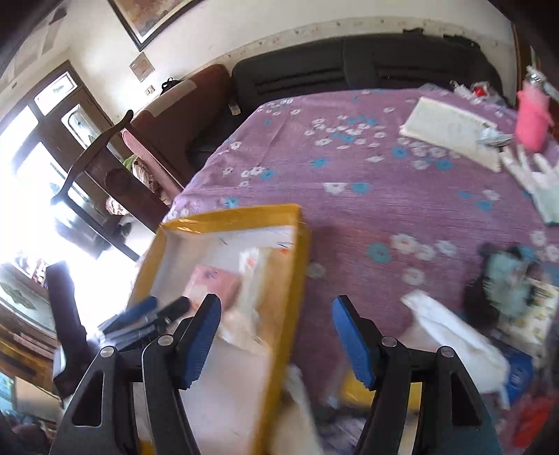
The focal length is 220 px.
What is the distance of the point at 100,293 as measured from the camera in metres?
1.703

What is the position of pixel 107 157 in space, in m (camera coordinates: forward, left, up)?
(0.550, 0.610, 0.301)

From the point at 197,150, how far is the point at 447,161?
1.258 meters

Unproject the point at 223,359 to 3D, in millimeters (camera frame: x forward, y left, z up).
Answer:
(190, 54, -120)

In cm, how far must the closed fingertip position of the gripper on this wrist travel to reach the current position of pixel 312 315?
8.0

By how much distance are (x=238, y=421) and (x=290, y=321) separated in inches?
4.57

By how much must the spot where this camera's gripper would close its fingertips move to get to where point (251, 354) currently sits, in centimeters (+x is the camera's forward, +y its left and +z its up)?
(5.4, 2.5, -7.1)

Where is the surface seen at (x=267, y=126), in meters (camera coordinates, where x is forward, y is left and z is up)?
(0.447, 0.021, 0.266)

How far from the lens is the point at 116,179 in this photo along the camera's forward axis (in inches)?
23.56

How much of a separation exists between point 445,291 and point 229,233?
264 millimetres

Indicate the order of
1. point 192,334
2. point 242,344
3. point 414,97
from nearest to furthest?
point 192,334 < point 242,344 < point 414,97

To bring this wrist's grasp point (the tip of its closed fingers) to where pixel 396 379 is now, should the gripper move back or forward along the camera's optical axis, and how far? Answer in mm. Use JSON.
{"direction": "back", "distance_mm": 78}

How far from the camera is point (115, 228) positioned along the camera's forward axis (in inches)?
88.72

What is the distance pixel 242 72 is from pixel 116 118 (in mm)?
2200

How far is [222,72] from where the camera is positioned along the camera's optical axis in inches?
49.44

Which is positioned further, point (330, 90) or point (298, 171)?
point (330, 90)

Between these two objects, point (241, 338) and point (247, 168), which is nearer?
point (241, 338)

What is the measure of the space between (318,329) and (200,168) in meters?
1.305

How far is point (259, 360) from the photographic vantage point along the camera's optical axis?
0.584 ft

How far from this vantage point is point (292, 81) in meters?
1.087

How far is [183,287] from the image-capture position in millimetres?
262

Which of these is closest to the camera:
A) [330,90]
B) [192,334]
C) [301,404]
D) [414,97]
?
[192,334]

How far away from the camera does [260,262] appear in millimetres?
207

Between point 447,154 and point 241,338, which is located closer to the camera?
point 241,338

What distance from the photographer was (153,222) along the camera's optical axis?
73.4 centimetres

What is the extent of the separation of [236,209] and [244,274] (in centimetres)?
8.2

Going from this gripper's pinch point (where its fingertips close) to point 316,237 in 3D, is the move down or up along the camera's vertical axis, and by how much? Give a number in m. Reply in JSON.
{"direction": "up", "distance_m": 0.040}
